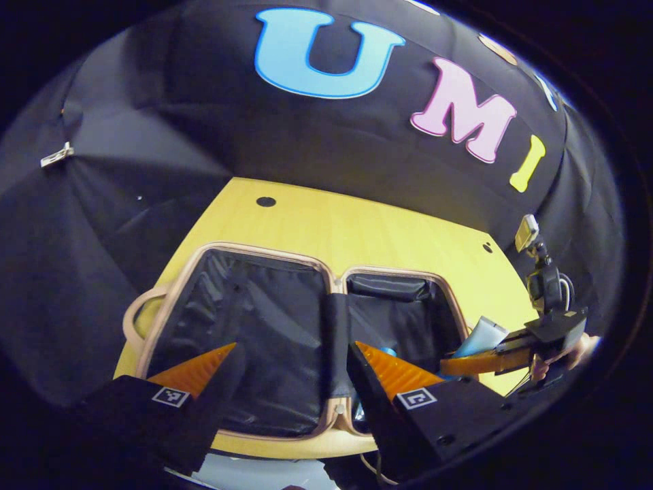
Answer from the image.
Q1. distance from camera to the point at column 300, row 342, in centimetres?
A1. 27.4

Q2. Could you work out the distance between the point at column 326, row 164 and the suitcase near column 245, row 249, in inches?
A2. 14.6

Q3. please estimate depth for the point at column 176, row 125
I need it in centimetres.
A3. 40.0

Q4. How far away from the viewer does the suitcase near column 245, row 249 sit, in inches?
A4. 14.3

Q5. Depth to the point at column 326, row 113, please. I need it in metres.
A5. 0.437

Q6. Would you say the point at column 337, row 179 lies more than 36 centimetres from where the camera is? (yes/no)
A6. Yes

